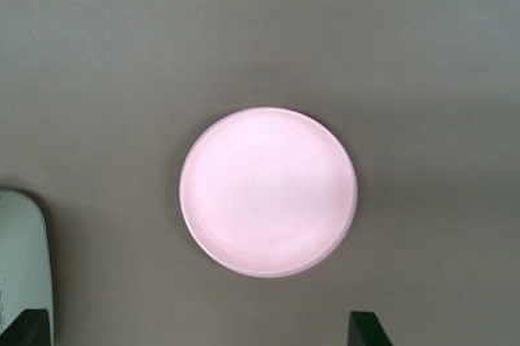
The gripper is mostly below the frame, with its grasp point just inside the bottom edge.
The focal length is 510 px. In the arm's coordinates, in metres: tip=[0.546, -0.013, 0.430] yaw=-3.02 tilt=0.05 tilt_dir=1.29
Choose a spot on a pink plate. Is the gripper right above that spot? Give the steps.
Pink plate: at (269, 187)
Spot straight below the gripper: (230, 155)
Error right in the image ≈ 0.045 m
Error up in the image ≈ -0.038 m
Image right, in the arm's axes = (cos(yaw), sin(yaw)) = (cos(-3.02), sin(-3.02)) = (-0.993, -0.121)
Image up, in the arm's axes = (-sin(yaw), cos(yaw)) = (0.121, -0.993)
Move = error right × image right + error up × image up = 0.045 × (-0.993, -0.121) + (-0.038) × (0.121, -0.993) = (-0.049, 0.032) m
New position = tip + move = (0.546, -0.013) + (-0.049, 0.032) = (0.497, 0.019) m
Length of the move = √((-0.049)² + 0.032²) = 0.059 m
Lined up (within 0.02 m)? 0.059 ≥ 0.02, so no
